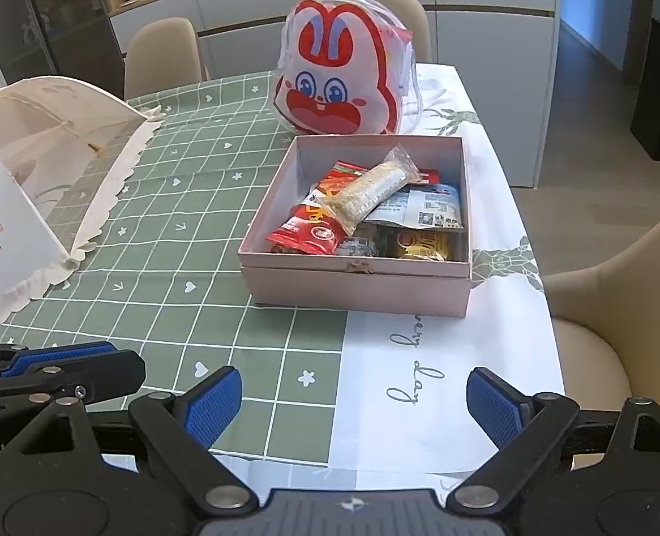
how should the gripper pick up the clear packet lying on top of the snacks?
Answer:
gently, so the contents don't get crushed
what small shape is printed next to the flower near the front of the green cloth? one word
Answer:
heart
More than 800 mm between the camera and the red packet near <304, 236>?
Answer:
No
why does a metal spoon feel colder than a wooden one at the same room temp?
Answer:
metal conducts heat away from your hand faster
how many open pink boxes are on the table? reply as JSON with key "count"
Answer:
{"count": 1}
